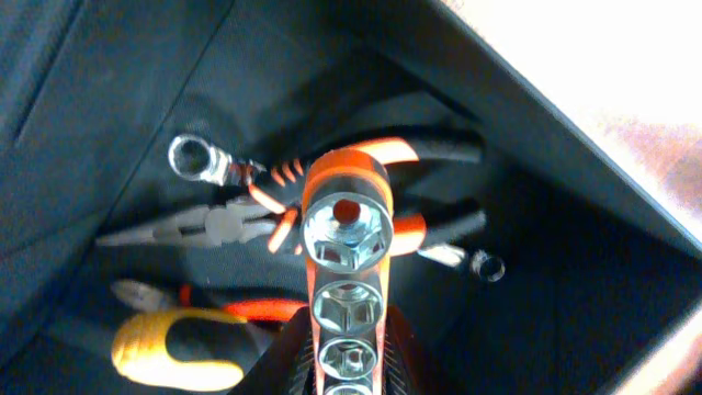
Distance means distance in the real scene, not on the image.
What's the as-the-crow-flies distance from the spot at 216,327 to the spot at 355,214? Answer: 103 millimetres.
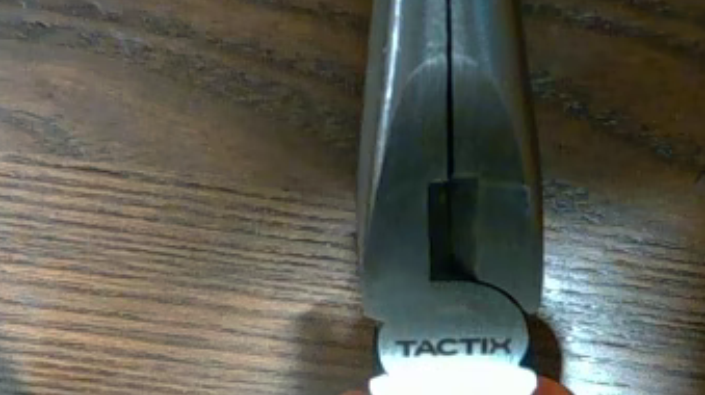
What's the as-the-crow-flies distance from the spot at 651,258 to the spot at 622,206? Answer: 9 millimetres.
